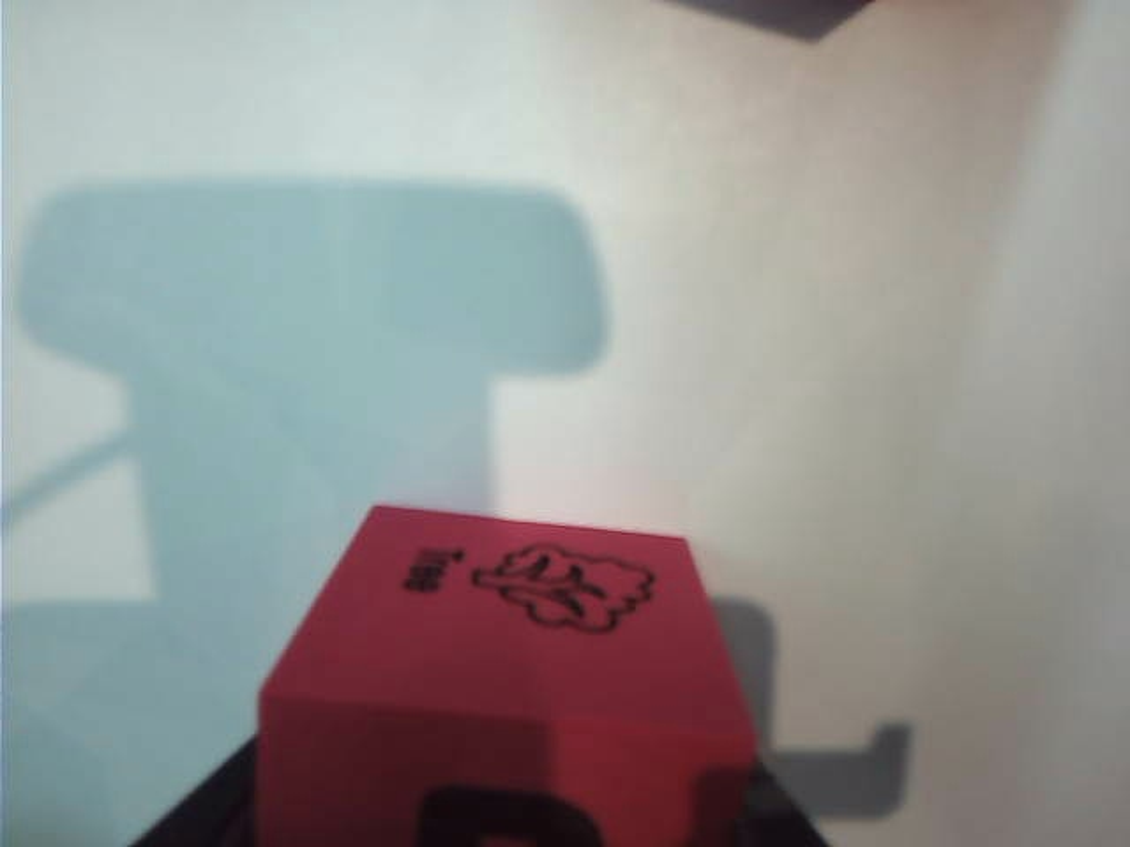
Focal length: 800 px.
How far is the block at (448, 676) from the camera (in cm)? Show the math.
Physical size ≈ 5.0 cm
Edges: (269, 676), (733, 676)
Size in pixels = 733 − 269 = 464 px
Depth = focal length × physical size ÷ size in pixels = 800 × 5.0 ÷ 464 = 8.6 cm
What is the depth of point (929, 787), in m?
0.146
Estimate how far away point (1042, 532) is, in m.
0.132
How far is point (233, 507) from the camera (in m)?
0.128
